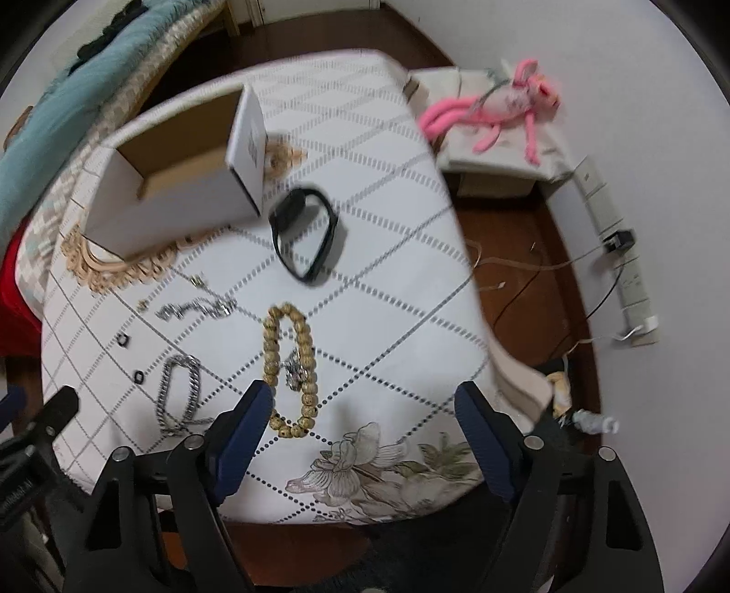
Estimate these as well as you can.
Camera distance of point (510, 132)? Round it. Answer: Around 55 cm
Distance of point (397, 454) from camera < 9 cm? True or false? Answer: False
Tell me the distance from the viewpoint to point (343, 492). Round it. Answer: Around 17 cm
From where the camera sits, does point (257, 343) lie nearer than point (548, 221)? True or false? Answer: True
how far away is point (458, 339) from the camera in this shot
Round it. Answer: Around 20 cm
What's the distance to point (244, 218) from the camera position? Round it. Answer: Around 22 cm
